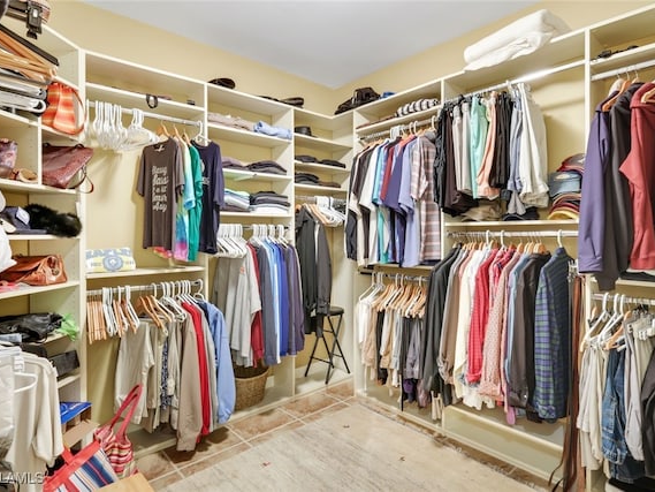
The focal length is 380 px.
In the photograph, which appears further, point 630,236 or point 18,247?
point 18,247

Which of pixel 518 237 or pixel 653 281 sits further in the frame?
pixel 518 237

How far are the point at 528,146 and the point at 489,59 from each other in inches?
26.0

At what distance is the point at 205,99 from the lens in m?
2.78

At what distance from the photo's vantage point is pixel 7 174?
1.76 metres

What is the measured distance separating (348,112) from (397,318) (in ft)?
6.15

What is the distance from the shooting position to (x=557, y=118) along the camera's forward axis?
240 cm

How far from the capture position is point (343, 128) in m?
3.88

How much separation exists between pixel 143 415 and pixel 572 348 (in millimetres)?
2507

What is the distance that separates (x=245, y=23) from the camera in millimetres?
2845

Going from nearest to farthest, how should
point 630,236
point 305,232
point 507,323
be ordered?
1. point 630,236
2. point 507,323
3. point 305,232

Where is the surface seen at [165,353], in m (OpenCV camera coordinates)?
(-1.04, 0.69, 2.44)

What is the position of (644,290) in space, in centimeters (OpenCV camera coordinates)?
(172, 24, 203)

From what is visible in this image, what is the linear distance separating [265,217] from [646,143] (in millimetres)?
2548

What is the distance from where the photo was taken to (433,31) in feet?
9.74

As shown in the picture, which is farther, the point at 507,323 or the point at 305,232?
the point at 305,232

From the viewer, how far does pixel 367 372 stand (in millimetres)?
3362

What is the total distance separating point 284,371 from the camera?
3386 millimetres

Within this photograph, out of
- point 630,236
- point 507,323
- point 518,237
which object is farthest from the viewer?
point 518,237

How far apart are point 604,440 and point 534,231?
123 cm

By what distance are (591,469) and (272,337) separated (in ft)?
6.67

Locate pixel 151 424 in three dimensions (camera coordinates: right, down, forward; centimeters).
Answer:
(-112, 113, 242)

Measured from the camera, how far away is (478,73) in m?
2.51
